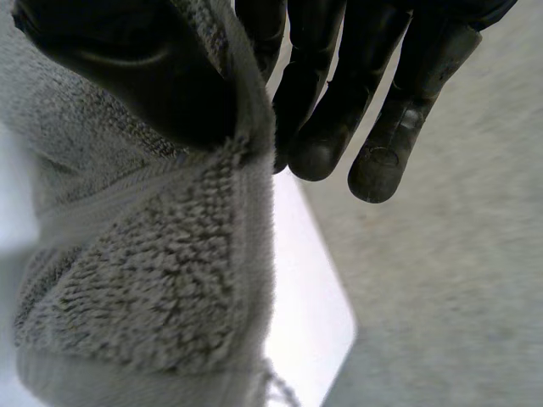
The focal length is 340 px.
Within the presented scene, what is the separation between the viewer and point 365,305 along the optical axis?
614 millimetres

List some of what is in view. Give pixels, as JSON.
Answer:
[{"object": "towel", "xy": [145, 280]}]
